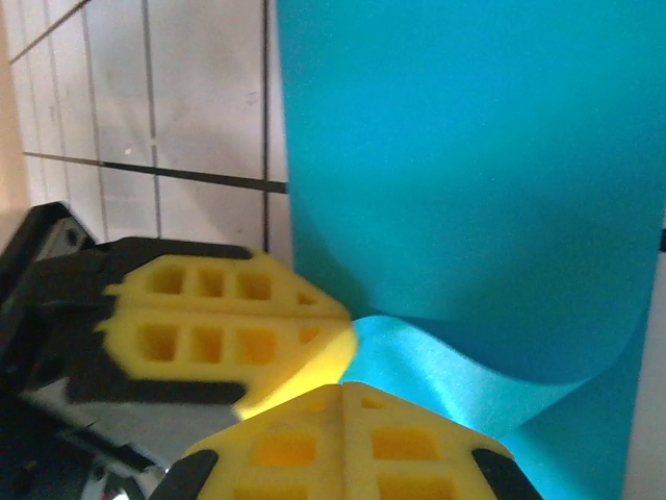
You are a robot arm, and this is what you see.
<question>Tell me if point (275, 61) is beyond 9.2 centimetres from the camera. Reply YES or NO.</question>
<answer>YES.</answer>
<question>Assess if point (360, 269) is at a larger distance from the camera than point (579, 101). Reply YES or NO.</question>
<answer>YES.</answer>
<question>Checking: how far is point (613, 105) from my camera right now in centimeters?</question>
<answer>7.0 centimetres.</answer>
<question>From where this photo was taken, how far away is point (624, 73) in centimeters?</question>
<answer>6.9 centimetres.</answer>
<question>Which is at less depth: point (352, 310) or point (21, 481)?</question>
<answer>Point (21, 481).</answer>
